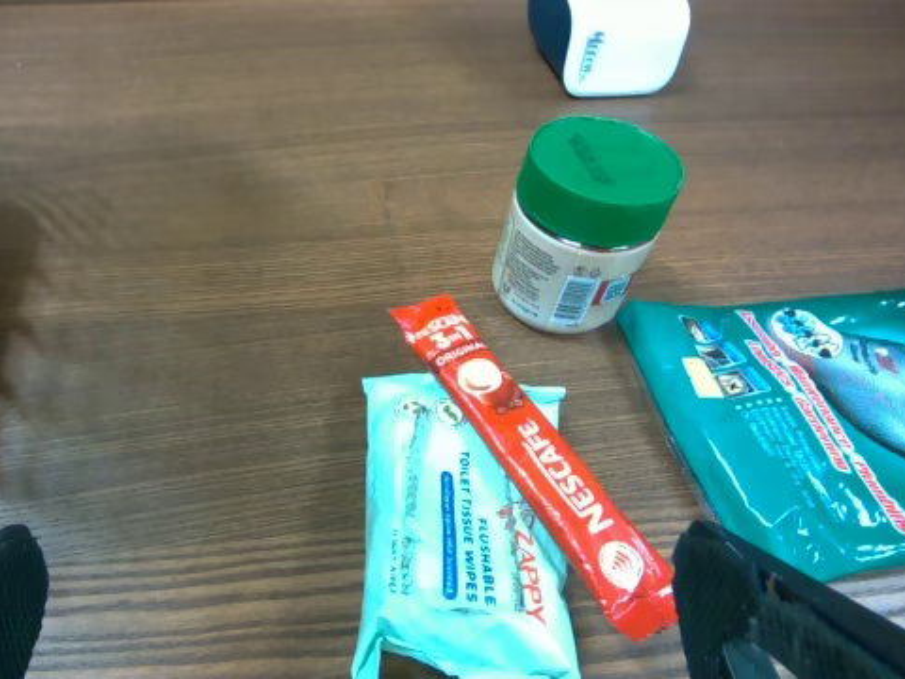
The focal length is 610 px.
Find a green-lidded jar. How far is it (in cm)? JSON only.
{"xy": [600, 172], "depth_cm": 25.4}
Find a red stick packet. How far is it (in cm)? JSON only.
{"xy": [617, 563], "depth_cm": 19.9}
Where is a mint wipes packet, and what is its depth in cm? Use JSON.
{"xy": [466, 612], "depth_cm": 18.8}
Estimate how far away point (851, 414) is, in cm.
26.2
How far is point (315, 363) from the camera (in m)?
0.291
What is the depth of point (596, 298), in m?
0.280
